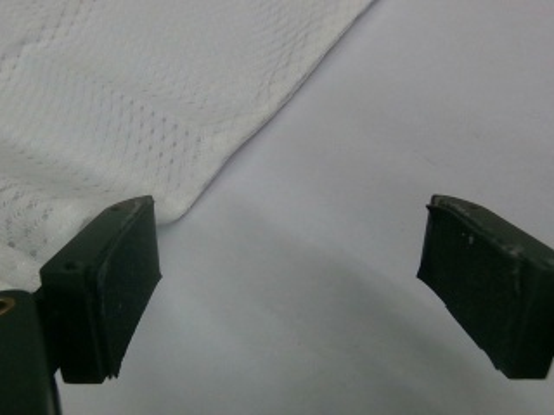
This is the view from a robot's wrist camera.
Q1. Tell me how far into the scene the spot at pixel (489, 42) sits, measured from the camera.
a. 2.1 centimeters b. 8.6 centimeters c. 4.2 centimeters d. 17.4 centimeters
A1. d.

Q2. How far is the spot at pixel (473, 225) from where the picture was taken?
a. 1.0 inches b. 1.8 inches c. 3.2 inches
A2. c.

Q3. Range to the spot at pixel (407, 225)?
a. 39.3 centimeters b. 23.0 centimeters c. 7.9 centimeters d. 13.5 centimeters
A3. d.

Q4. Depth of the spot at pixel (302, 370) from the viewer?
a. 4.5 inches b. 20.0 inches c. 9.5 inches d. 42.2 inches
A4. a.

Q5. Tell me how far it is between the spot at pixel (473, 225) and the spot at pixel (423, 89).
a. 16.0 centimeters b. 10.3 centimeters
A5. b.

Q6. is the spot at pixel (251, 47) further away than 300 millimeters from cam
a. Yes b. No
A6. b.

